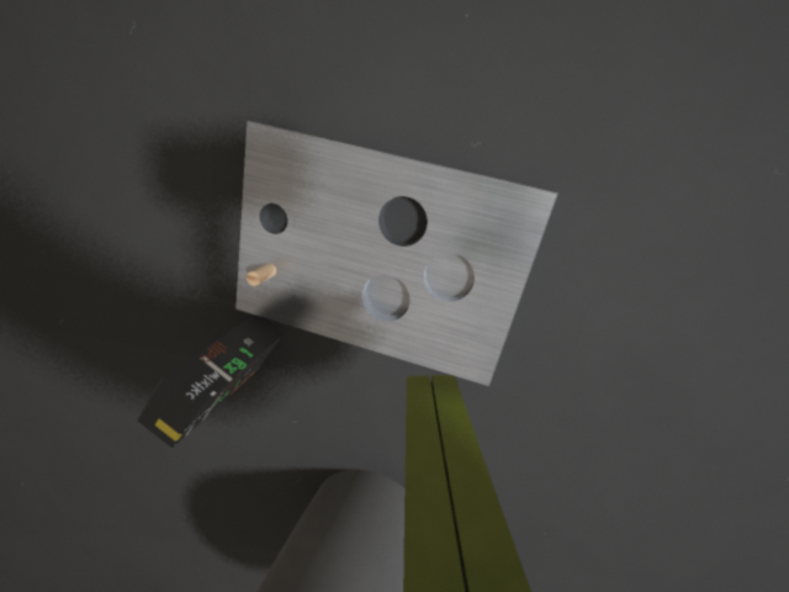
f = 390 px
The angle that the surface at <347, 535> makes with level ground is 87 degrees.
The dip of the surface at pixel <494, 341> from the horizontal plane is 0 degrees.
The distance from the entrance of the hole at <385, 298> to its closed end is 9 mm.
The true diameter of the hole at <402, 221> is 24 mm.
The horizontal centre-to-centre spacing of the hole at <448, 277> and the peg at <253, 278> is 95 mm.
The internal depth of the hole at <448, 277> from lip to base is 6 mm.
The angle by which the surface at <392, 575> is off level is 87 degrees.
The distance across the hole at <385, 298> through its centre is 25 mm.
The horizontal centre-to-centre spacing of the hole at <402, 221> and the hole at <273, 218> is 67 mm.
